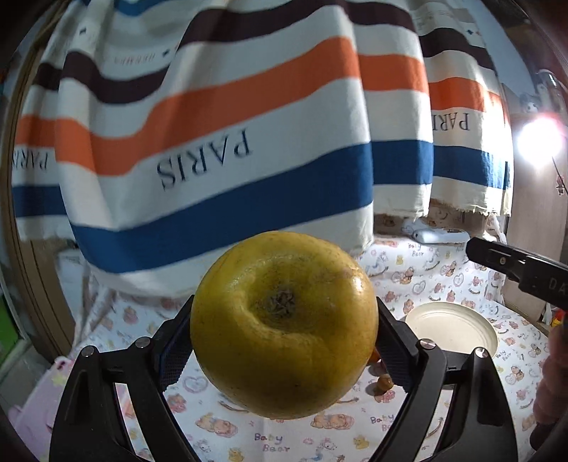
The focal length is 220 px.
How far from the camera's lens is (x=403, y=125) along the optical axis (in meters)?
0.240

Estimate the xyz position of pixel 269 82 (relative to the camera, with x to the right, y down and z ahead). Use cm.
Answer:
(-1.6, -19.0, 22.0)

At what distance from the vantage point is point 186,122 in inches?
8.60

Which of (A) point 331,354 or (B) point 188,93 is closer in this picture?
(A) point 331,354

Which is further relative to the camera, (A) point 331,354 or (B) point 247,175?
(B) point 247,175

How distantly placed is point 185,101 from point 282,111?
11.8 cm

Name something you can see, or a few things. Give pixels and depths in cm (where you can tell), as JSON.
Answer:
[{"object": "large yellow grapefruit", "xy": [284, 323], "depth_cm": 6.8}, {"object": "wooden panel", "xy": [533, 231]}, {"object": "plate", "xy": [451, 331], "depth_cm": 28.2}]

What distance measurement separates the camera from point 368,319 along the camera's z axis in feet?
0.231

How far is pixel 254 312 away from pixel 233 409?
0.226 meters

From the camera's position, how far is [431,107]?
0.306 meters

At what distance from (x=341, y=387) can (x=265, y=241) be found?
0.207 ft

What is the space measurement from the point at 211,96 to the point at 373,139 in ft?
0.735

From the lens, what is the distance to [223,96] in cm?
22.5

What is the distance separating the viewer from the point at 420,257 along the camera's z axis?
0.343 metres

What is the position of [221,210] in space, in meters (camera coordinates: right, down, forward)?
(-0.073, -0.032, 0.251)

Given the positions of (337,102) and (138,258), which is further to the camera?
(138,258)

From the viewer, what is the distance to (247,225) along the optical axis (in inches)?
10.00

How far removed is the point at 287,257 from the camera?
0.257ft
